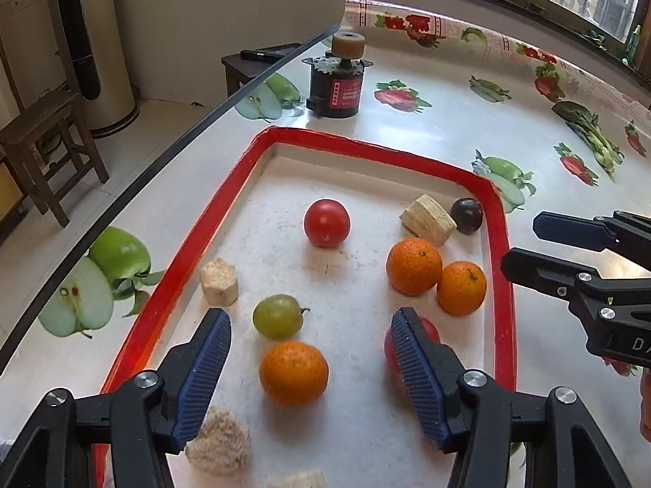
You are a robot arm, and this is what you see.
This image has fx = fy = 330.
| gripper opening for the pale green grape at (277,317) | 1.1 inches |
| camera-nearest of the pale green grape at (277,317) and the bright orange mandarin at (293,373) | the bright orange mandarin |
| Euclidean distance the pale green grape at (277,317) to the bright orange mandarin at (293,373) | 1.4 inches |
